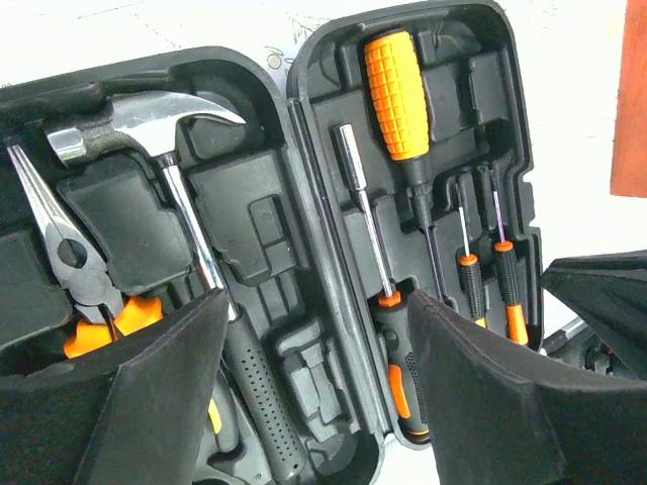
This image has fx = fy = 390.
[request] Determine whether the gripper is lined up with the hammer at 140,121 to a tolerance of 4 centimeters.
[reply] No.
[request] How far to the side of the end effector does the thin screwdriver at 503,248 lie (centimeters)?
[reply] Right 12.2 centimeters.
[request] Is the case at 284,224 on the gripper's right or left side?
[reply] Left.
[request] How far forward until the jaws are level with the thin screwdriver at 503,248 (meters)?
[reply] 0.085 meters.
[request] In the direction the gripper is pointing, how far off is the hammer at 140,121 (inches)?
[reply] 2.1 inches.
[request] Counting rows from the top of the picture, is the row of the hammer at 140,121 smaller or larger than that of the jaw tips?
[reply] Smaller.
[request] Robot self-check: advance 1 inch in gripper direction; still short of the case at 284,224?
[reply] Yes.
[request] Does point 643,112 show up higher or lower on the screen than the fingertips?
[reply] Higher.
